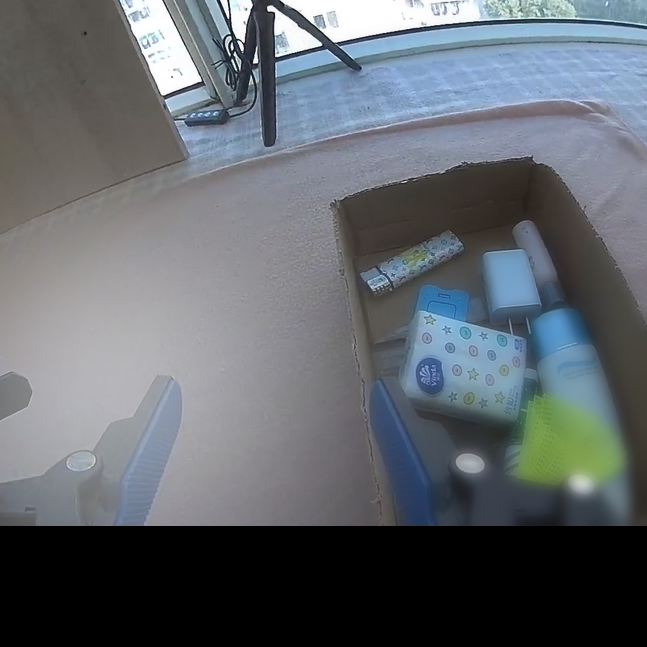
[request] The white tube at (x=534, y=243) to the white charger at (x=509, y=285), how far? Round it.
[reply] 5 cm.
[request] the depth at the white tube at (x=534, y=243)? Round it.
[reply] 26 cm.
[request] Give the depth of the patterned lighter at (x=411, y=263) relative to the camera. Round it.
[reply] 29 cm.
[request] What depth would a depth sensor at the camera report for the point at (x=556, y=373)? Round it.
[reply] 20 cm.
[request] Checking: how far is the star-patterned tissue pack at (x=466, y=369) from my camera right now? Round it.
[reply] 21 cm.
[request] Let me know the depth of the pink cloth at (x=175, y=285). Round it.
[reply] 35 cm.
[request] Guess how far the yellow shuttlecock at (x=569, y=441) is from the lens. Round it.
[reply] 17 cm.
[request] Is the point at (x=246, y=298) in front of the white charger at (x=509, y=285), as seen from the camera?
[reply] No.
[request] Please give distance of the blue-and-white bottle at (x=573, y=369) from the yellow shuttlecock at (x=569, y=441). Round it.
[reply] 4 cm.
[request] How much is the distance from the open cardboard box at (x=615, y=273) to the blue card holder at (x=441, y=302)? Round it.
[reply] 12 cm.
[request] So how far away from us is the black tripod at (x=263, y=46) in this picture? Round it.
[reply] 40 cm.
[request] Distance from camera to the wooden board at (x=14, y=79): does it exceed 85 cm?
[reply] No.
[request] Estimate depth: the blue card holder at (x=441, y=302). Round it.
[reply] 27 cm.
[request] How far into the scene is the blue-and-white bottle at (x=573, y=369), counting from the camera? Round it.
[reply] 20 cm.
